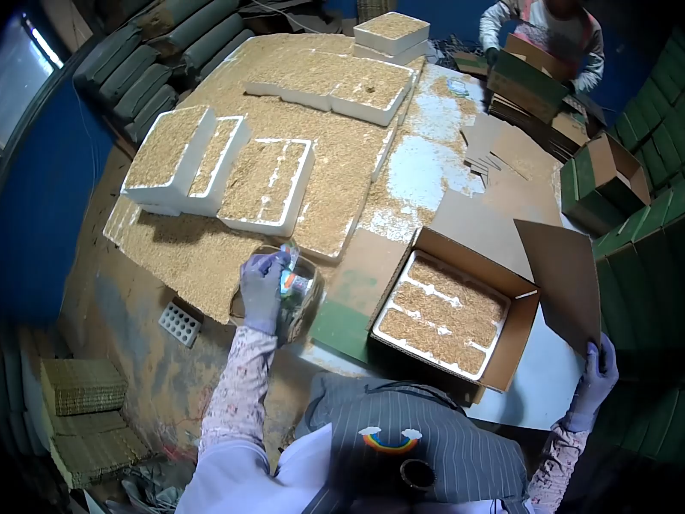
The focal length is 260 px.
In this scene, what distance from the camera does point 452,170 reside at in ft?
2.31

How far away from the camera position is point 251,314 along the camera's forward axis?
1.243 ft

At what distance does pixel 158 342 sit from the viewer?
4.756 feet

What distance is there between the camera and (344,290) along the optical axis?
0.57 meters

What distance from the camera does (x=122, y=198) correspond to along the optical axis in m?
0.73

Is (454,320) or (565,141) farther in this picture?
(565,141)

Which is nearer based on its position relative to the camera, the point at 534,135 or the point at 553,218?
the point at 553,218

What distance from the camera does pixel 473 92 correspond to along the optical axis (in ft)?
2.59

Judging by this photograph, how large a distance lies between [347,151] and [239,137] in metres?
0.29

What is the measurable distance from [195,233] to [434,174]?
0.70 meters

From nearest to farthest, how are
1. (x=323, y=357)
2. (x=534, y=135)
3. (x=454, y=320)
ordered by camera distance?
(x=454, y=320) < (x=323, y=357) < (x=534, y=135)

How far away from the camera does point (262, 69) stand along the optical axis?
732 millimetres

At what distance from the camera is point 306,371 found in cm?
140.9

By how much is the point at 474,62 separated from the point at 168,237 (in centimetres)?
206.9

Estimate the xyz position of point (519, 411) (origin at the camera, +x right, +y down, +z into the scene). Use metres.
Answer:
(0.473, 0.416, 0.494)

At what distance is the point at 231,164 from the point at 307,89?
334mm

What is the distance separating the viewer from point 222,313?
0.57 metres

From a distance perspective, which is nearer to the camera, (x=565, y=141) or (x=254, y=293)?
(x=254, y=293)

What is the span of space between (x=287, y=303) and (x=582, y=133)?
116.5 cm

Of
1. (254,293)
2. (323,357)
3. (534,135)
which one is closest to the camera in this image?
(254,293)

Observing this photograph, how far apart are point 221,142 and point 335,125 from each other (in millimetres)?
333

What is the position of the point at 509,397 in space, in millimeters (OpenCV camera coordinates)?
(431, 365, 506)

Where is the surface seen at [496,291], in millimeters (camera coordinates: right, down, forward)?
(312, 72, 464)
